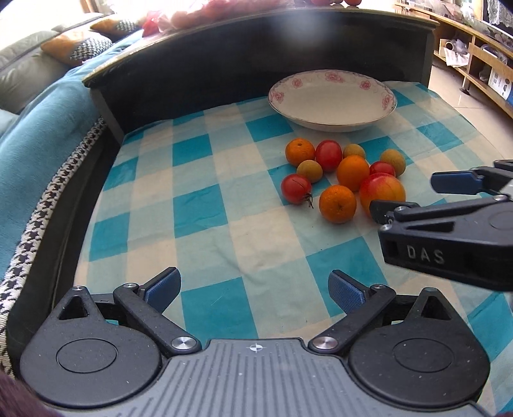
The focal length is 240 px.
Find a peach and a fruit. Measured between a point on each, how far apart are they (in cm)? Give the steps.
Peach: pixel (382, 191), depth ≈ 17.9 cm
Fruit: pixel (337, 203), depth ≈ 19.4 cm
Difference in the image plane ≈ 3.8 cm
Depth difference = 19.4 - 17.9 = 1.5 cm
Total distance = √(difference in the image plane² + depth difference²) = √(3.8² + 1.5²) = 4.1 cm
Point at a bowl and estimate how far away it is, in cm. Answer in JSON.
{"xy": [331, 99], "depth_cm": 32.0}
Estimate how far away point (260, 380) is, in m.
0.05
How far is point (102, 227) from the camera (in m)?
0.25
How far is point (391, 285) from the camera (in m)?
0.17
